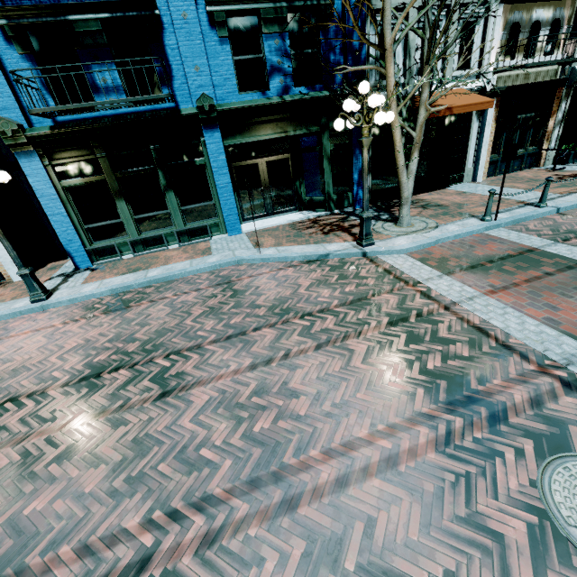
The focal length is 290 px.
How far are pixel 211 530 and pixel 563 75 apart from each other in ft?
60.9

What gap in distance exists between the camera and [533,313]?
15.4ft

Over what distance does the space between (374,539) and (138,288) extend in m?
7.40

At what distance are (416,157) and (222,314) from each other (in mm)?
6670

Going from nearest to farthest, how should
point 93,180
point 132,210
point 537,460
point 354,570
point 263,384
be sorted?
point 354,570, point 537,460, point 263,384, point 93,180, point 132,210

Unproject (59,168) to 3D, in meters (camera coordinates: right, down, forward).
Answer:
(-6.64, -3.50, 8.38)

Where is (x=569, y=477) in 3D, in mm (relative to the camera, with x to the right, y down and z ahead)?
(2563, 1724, 2633)

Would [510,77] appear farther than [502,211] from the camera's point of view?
Yes

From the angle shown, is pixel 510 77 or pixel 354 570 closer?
pixel 354 570

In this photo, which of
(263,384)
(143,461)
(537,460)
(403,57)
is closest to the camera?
(537,460)

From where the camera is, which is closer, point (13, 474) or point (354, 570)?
point (354, 570)

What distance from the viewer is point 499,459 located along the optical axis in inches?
112

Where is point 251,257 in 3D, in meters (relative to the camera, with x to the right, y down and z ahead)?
(-1.06, -0.88, 8.20)

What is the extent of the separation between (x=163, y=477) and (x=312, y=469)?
1629mm

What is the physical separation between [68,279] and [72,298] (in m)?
1.80

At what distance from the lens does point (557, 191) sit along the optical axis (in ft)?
32.3

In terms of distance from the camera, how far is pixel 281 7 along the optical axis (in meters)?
8.21

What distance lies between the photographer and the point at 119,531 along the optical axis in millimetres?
2752

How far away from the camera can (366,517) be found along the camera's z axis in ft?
8.47

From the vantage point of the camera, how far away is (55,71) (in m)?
7.63

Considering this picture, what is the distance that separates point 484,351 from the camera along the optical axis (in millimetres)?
4121

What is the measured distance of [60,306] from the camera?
7406 mm

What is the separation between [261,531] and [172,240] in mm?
9253
